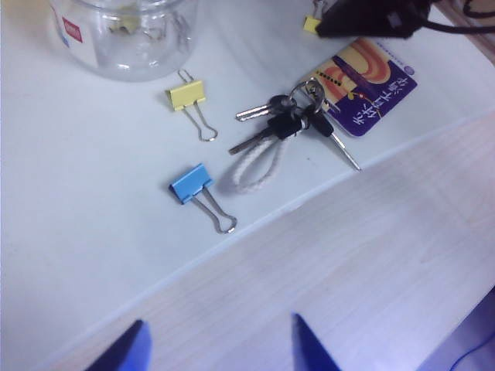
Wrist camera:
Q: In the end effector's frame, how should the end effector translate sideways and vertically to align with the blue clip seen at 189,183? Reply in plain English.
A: Shift 3.3 cm left and 2.9 cm down.
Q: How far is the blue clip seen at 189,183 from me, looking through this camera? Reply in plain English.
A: Somewhere near 22.6 cm.
